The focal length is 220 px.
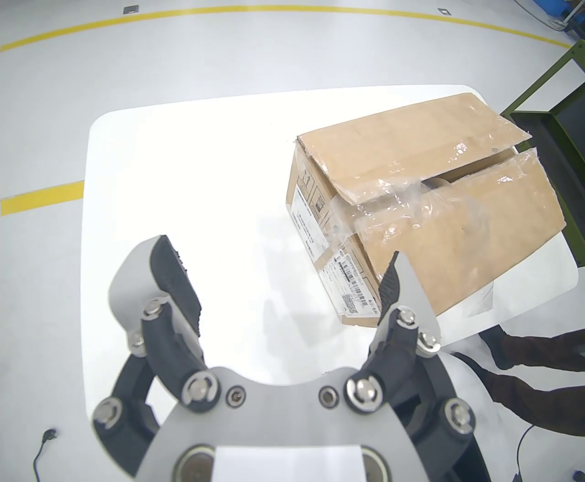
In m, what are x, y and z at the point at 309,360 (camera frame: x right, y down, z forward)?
(0.039, 0.176, 0.323)

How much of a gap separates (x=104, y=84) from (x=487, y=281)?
6.410 ft

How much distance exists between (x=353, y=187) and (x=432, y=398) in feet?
0.62

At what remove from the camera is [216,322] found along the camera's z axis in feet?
1.08

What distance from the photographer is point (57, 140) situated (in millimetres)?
1080

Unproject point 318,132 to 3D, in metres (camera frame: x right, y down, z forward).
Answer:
(0.042, -0.134, 0.258)

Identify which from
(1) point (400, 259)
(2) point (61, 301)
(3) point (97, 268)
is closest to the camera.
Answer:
(1) point (400, 259)

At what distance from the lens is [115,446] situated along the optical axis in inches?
2.16

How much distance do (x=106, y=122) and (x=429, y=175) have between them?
59.3 centimetres

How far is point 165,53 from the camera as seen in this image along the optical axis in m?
1.37

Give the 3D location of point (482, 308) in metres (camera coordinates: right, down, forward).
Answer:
(0.359, 0.116, 0.371)

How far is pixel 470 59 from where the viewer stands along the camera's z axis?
5.902 ft

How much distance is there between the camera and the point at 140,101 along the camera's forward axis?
1219 millimetres

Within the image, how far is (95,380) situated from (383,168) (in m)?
0.48

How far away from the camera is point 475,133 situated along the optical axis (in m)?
0.27

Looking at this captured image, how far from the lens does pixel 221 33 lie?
59.01 inches

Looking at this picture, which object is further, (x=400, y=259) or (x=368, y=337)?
(x=368, y=337)

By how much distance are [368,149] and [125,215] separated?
399 mm

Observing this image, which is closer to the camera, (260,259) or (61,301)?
(260,259)

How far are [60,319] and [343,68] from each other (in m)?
2.19

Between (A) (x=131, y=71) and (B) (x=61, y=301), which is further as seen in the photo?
(A) (x=131, y=71)

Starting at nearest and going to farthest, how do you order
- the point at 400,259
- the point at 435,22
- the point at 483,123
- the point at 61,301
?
the point at 400,259 < the point at 483,123 < the point at 61,301 < the point at 435,22

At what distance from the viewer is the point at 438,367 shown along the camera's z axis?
0.251 ft
